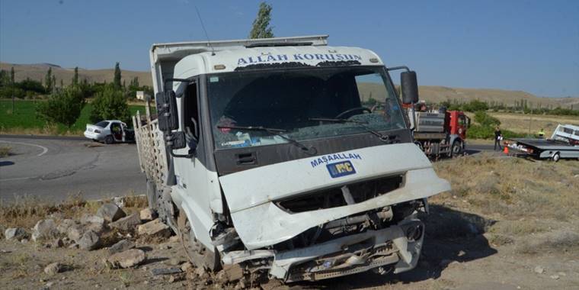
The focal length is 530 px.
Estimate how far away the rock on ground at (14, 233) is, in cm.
769.5
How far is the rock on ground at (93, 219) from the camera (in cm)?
800.8
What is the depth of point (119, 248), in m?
6.889
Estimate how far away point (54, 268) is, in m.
5.871
